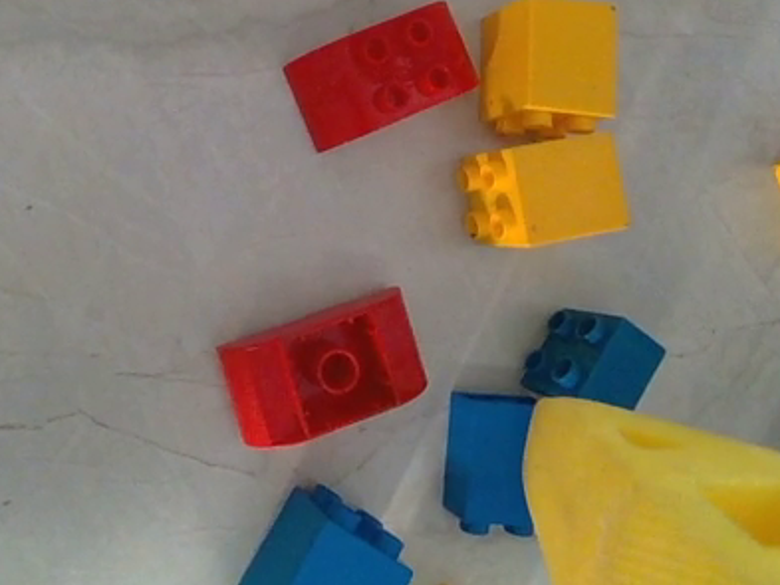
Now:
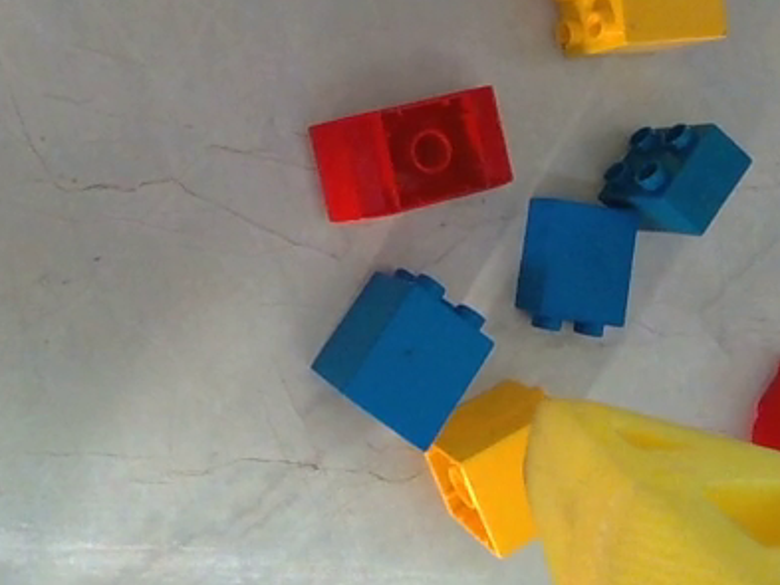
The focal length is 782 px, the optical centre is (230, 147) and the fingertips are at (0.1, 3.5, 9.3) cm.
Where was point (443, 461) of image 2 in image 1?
out of view
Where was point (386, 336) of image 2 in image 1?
[299, 579]
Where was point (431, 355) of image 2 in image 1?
out of view
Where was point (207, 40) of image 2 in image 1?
[109, 266]
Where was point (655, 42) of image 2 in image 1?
[559, 239]
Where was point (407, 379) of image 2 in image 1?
out of view
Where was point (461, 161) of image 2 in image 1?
[370, 377]
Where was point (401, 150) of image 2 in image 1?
[307, 373]
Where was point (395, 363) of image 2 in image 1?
out of view
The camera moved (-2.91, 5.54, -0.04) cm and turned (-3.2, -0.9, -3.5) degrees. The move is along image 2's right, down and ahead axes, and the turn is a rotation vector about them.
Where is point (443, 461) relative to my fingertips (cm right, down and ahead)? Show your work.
Match in image 1: out of view, so can't triangulate
Depth ~ 24.4 cm
Right of the camera = (x - centre x) * depth / focal length = (443 - 230) * 24.4 / 782 = 6.6 cm
Down from the camera = (y - centre y) * depth / focal length = (461 - 147) * 24.4 / 782 = 9.8 cm
From the fingertips = (right, down, depth) - fingertips = (6.6, 9.8, 24.4) - (0.1, 3.5, 9.3) = (6.5, 6.3, 15.1) cm
Is that point where the fingertips would close? no
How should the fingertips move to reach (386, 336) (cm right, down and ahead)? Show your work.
Match in image 1: (299, 579)
Lens distortion: small
Without the rotation = (299, 579) rotated by (3.2, 0.9, 3.5) degrees = (285, 528)
Shift in y = 528 - 336 = 192 px
Pixels from centre = 528 - 147 = 381 px
Depth = (focal length * move down - pixels from centre * move ahead) / shift = (782 * 5.54 - 381 * (-0.04)) / 192 = (4332.28 - (-15.24)) / 192 = 4347.52 / 192 = 22.6 cm
Right of the camera = (x - centre x) * depth / focal length = (386 - 230) * 22.6 / 782 = 4.5 cm
Down from the camera = (y - centre y) * depth / focal length = (336 - 147) * 22.6 / 782 = 5.5 cm
From the fingertips = (right, down, depth) - fingertips = (4.5, 5.5, 22.6) - (0.1, 3.5, 9.3) = (4.4, 2.0, 13.3) cm
Is that point where the fingertips would close? no
